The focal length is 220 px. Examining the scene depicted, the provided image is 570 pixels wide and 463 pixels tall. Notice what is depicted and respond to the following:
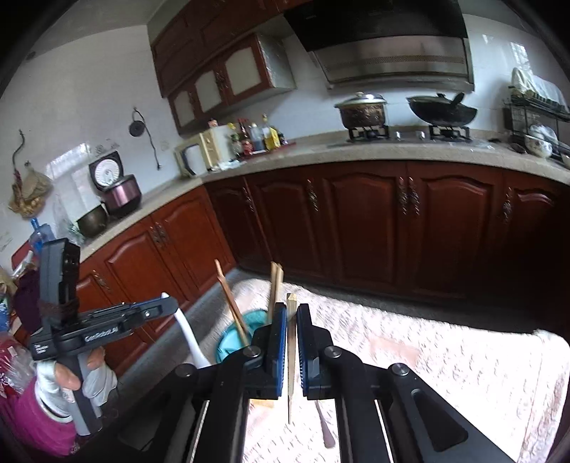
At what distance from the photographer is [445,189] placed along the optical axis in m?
0.626

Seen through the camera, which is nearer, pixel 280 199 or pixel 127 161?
pixel 280 199

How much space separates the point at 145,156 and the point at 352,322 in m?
1.881

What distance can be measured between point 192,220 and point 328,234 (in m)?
0.866

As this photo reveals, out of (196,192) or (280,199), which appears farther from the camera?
(196,192)

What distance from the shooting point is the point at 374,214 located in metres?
0.863

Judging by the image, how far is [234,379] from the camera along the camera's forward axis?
6.3 centimetres

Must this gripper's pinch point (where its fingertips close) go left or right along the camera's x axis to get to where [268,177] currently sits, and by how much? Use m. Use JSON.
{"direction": "left", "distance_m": 0.105}

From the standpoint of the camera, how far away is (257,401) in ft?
1.122

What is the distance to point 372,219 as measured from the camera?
0.885 meters

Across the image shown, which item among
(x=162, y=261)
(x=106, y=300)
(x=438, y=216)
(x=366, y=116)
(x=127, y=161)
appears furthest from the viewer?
(x=127, y=161)

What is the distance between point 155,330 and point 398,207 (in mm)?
1513

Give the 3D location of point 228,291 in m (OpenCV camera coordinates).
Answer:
(-0.100, 0.067, 0.348)

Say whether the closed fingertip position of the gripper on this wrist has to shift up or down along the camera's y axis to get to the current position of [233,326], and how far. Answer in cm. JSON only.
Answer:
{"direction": "down", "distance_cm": 10.1}

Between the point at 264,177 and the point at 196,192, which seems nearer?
the point at 264,177

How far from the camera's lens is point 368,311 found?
1.328 feet

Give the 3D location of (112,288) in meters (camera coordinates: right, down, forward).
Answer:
(-0.972, 0.205, 0.905)

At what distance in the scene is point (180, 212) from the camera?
4.050 ft

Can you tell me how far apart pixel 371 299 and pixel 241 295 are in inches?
33.18

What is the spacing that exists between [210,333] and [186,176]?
149.7 cm

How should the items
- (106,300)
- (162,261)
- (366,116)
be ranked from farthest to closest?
(162,261) > (106,300) > (366,116)

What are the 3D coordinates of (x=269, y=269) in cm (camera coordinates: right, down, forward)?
(-13.6, 12.6, 150.0)

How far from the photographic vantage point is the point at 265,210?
1.190 meters

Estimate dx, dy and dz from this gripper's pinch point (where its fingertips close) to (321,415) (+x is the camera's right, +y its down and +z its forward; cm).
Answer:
(5.4, 24.6, 16.8)

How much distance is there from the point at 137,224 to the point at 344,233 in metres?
1.110

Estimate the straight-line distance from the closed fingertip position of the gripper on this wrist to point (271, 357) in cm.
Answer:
5.2

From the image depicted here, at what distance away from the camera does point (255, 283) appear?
0.582 meters
